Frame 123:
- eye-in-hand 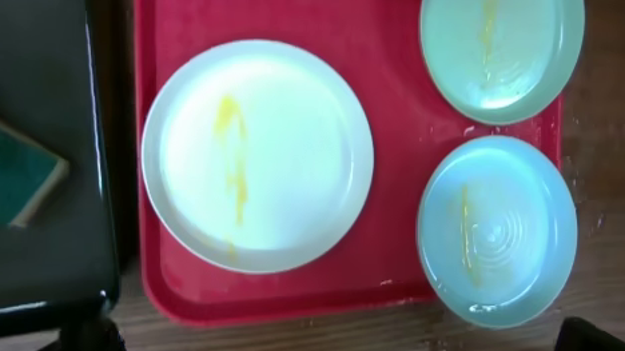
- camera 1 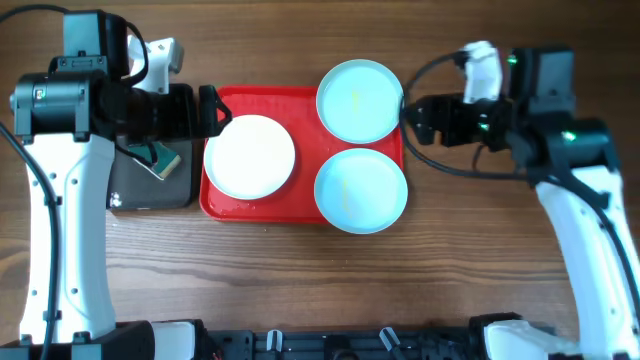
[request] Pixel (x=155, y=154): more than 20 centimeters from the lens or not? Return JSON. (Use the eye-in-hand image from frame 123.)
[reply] {"value": true}
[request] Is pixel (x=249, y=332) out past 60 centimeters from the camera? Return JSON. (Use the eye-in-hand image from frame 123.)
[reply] {"value": false}
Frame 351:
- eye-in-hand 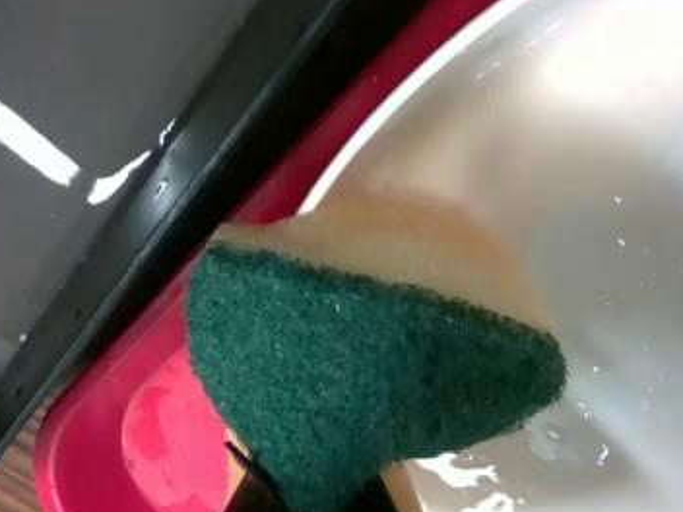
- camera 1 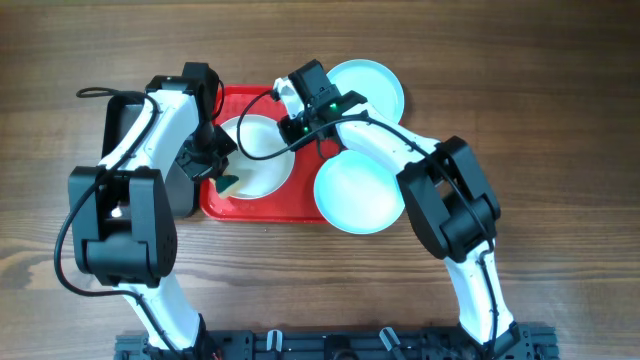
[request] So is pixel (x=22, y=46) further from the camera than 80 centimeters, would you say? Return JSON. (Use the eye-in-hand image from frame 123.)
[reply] {"value": false}
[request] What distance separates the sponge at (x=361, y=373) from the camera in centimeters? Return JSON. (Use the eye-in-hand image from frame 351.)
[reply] {"value_cm": 7.5}
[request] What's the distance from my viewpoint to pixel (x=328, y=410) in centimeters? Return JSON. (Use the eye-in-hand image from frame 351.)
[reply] {"value_cm": 7.5}
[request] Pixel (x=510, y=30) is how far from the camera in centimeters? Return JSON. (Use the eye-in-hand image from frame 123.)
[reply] {"value_cm": 42.1}
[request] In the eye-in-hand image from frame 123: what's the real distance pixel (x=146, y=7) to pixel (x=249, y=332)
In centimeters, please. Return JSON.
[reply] {"value_cm": 27.2}
